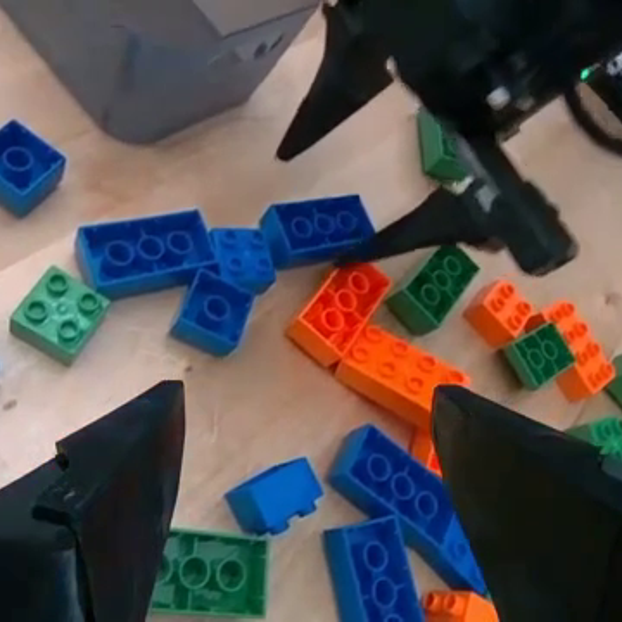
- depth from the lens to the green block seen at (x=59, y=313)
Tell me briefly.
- Approximately 0.252 metres.
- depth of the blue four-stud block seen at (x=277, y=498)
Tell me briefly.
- Approximately 0.246 metres.
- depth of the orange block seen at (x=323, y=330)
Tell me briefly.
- Approximately 0.301 metres.
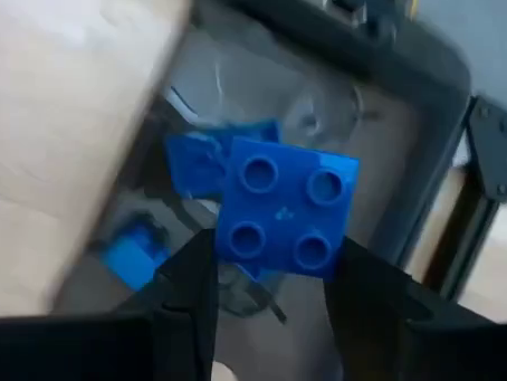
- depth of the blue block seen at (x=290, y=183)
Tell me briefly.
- Approximately 0.088 metres.
